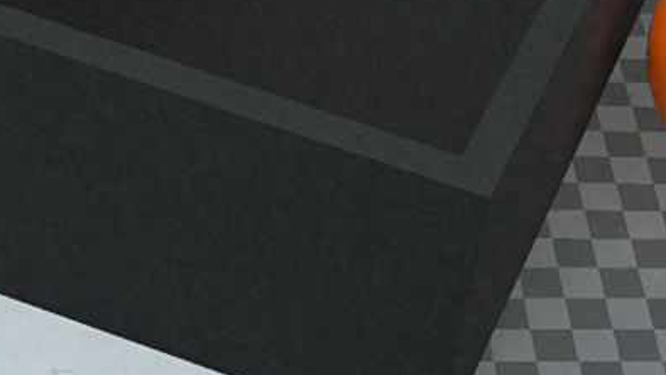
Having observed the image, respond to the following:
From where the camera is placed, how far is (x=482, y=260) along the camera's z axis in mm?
368

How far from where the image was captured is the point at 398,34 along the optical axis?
1.629 feet

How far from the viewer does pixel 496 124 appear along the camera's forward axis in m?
0.364

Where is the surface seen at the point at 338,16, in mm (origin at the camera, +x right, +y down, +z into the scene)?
(2, -45, 500)

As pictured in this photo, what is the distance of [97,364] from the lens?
410 mm

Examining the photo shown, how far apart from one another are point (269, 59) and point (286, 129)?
0.129 meters

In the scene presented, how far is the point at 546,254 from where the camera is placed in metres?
0.447

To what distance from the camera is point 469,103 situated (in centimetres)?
47.9

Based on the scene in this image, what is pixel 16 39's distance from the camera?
37.0cm

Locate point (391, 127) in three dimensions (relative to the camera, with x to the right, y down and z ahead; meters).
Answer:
(0.014, -0.015, 0.470)

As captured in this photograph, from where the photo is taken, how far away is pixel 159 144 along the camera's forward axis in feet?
1.223

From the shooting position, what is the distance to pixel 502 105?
1.208 feet

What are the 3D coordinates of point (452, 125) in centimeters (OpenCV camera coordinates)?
(3.0, -1.5, 47.2)
